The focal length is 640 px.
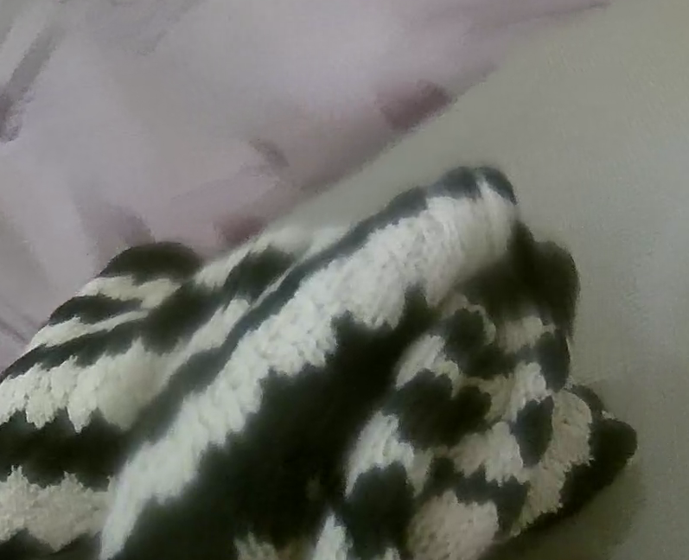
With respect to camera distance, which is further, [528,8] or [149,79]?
[149,79]

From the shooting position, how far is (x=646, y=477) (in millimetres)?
168

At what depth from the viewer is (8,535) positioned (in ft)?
0.432

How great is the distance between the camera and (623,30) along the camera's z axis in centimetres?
38.4

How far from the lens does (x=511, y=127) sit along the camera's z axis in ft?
1.330

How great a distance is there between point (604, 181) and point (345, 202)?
289mm

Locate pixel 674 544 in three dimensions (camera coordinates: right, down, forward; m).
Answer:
(0.091, 0.065, 0.145)

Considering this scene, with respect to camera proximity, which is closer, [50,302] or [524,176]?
[524,176]

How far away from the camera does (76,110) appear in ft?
2.089

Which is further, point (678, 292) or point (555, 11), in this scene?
point (555, 11)

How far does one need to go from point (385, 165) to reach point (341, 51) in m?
0.105

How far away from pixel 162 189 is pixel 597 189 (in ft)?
1.699

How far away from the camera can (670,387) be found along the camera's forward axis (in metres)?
0.183

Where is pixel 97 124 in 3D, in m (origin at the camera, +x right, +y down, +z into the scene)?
(-0.258, -0.175, 0.646)

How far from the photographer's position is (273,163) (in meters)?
0.620

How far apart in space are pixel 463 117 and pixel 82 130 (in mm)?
411

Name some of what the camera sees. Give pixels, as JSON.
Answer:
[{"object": "folded garment", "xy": [296, 413]}]

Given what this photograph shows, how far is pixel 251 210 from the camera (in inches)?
26.90
